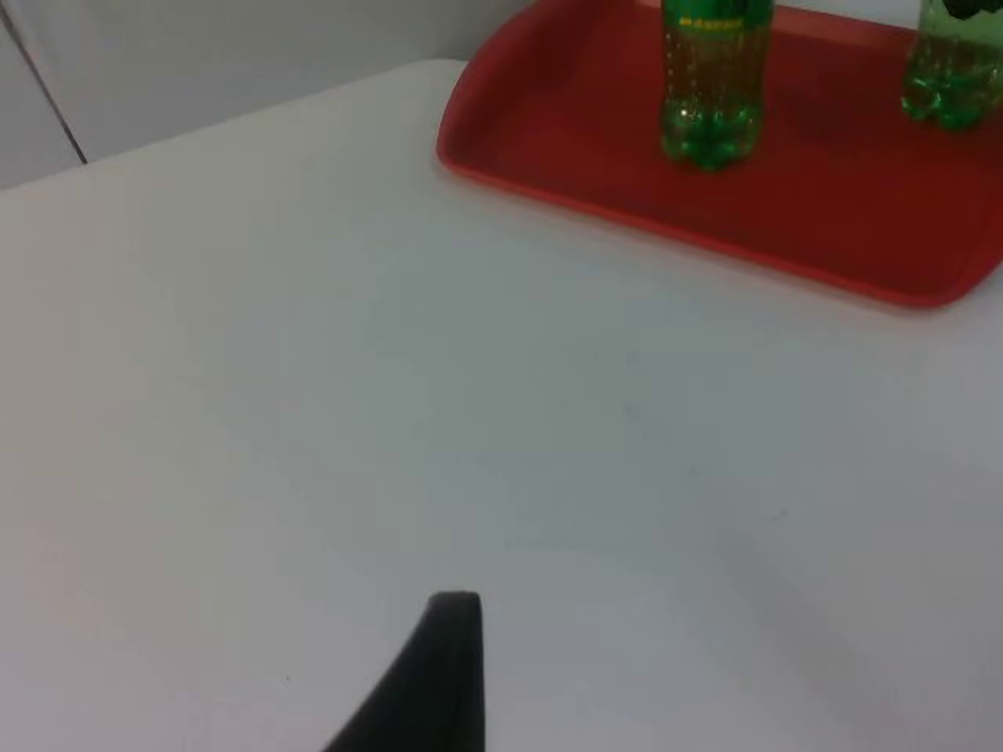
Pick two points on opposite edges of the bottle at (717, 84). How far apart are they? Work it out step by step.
True span: about 5.7 cm
Opposite edges: (666, 84), (762, 84)
Span in pixels = 762 - 666 = 96 px
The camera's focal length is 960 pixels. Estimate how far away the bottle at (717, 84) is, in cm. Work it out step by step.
Depth = focal length * true span / span in pixels = 960 * 5.7 / 96 = 57.0 cm
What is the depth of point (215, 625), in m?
0.45
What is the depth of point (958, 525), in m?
0.44
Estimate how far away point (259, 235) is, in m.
0.63
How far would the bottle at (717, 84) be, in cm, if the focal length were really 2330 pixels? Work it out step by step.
Depth = focal length * true span / span in pixels = 2330 * 5.7 / 96 = 138.3 cm
